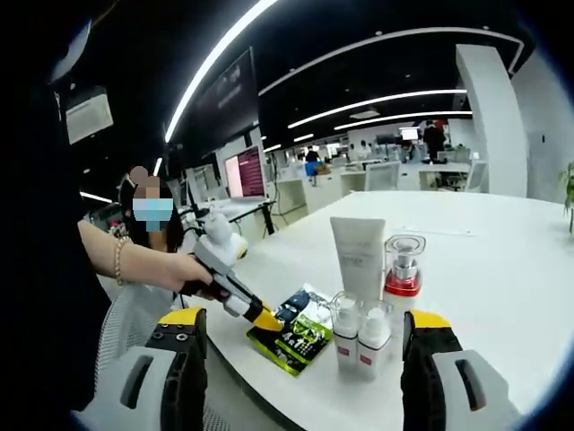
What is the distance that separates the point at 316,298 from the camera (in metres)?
0.349

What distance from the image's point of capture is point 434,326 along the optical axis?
0.070 m

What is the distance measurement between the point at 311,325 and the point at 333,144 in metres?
5.465

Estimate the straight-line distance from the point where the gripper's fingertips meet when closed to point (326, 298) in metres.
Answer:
0.239

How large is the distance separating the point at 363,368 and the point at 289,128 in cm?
565.4

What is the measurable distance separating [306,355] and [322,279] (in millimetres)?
202

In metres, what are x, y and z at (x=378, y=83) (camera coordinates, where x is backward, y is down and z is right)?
(-3.032, -3.056, 1.735)

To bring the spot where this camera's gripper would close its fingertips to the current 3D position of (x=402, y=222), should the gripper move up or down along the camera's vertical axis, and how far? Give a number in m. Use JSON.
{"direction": "up", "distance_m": 0.061}

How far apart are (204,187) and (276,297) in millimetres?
4779

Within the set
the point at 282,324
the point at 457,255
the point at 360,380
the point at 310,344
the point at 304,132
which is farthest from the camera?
the point at 304,132

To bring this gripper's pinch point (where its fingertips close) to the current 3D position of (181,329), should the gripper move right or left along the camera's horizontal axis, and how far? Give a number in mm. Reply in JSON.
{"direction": "left", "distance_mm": 71}

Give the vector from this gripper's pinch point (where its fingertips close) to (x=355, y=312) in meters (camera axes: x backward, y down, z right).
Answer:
(-0.029, 0.028, 0.042)

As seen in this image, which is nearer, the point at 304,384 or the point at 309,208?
the point at 304,384

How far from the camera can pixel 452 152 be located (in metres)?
2.478

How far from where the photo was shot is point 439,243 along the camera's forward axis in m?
0.408

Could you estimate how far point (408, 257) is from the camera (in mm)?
148

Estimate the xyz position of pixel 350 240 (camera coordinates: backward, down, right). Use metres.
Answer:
(-0.191, 0.017, 0.053)

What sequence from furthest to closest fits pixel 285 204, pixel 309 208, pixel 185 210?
pixel 285 204
pixel 309 208
pixel 185 210

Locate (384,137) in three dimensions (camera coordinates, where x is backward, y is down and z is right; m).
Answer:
(-4.514, -2.399, 2.392)

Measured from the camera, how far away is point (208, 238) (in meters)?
0.256

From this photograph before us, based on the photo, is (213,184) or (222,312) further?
(213,184)

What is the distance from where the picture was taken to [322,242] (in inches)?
23.76

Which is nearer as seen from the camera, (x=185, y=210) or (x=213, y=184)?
(x=185, y=210)

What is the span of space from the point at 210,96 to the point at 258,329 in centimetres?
101.2

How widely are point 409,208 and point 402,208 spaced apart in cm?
3.4

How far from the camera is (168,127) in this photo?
2.782 meters

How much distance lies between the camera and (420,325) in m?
0.075
